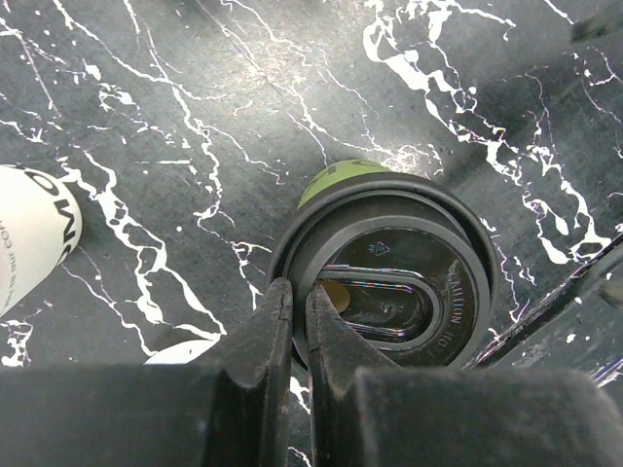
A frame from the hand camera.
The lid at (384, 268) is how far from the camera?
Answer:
14.3 cm
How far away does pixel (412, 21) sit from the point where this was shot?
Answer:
24.5 cm
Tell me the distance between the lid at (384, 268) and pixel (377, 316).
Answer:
2.0 cm
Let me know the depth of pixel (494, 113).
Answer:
26.2 cm
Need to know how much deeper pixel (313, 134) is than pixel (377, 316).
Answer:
10.5 cm
